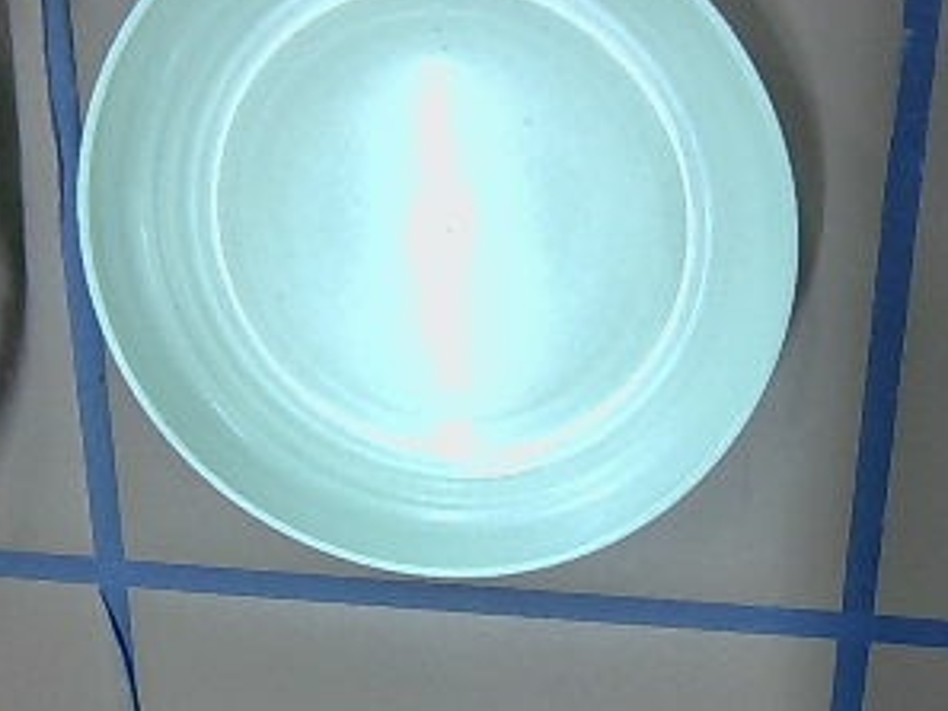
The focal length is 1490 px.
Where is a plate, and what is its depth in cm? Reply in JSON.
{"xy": [435, 183], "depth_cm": 41.7}
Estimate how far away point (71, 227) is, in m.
0.439
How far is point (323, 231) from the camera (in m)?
0.424
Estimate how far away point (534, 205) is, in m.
0.416
